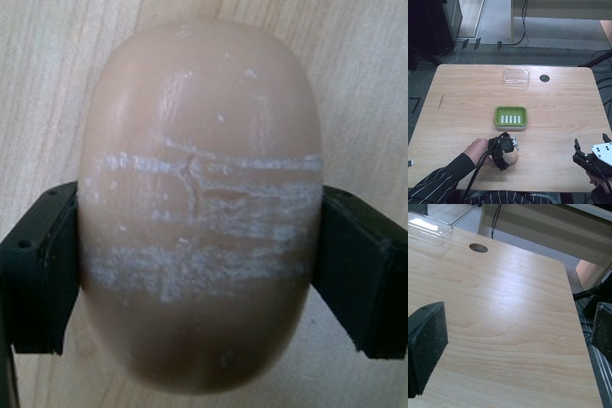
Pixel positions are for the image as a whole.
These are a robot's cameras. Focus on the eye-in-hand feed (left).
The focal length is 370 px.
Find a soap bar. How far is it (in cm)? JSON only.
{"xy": [201, 204], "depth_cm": 6.8}
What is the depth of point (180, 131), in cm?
6.9
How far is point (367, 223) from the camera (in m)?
0.072
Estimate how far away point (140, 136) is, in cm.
7.0
